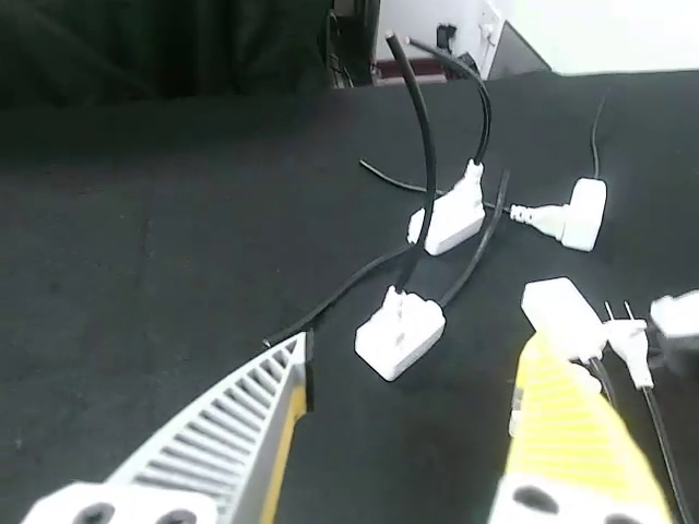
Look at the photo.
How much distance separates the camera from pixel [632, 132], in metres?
0.422 m
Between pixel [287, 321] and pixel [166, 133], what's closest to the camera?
Pixel [287, 321]
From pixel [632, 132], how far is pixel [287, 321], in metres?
0.339 m
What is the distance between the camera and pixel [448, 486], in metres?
0.239 m
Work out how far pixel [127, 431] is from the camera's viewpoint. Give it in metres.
0.252 m
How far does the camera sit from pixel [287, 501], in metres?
0.234 m
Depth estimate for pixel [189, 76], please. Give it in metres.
0.437 m
